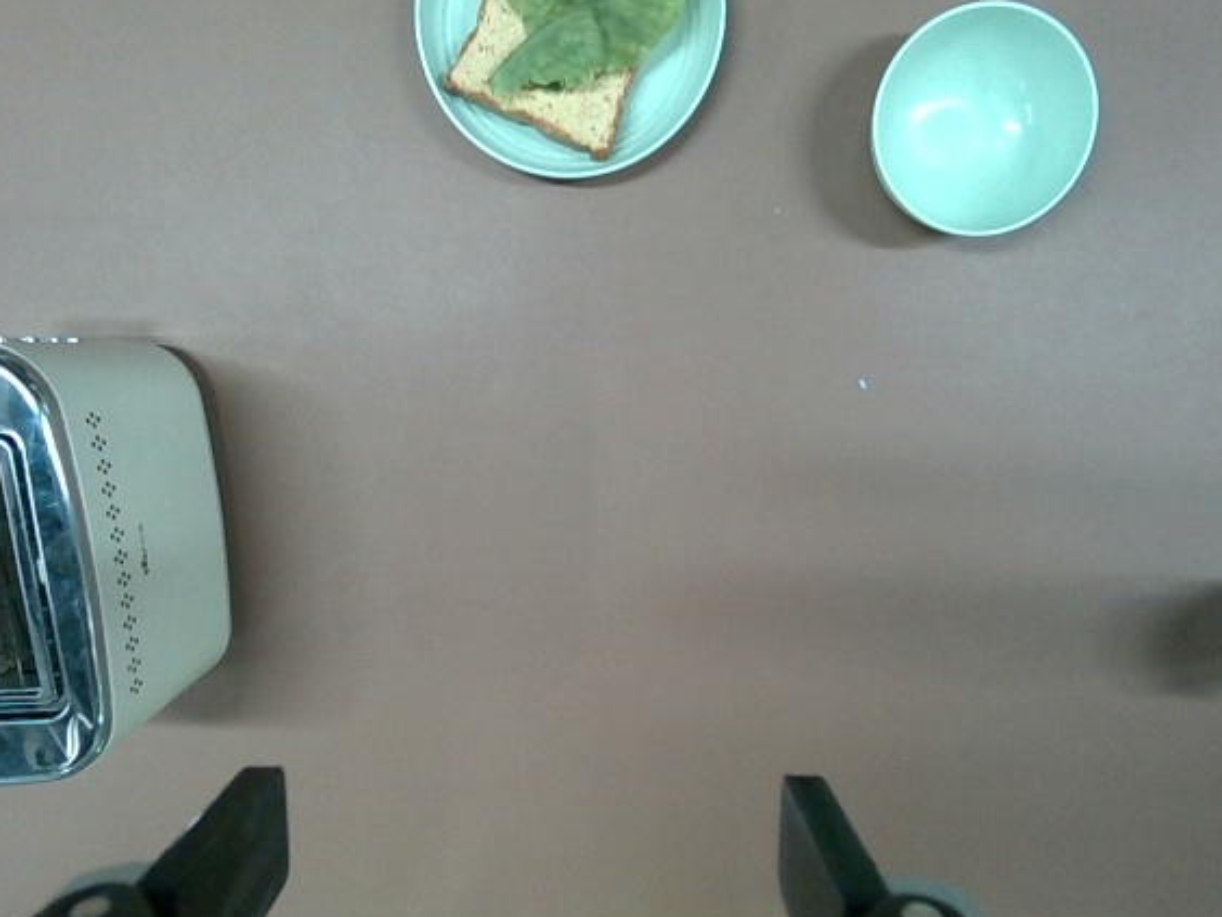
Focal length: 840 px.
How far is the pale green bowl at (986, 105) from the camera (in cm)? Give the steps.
True span ≈ 13.2 cm
Edges: (874, 118), (1097, 118)
Span in the image = 1097 − 874 = 223 px
Distance from the camera = focal length × true span / span in the image = 840 × 13.2 / 223 = 49.7 cm
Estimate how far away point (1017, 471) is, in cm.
59.7
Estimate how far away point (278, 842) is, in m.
0.149
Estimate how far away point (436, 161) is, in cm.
57.2
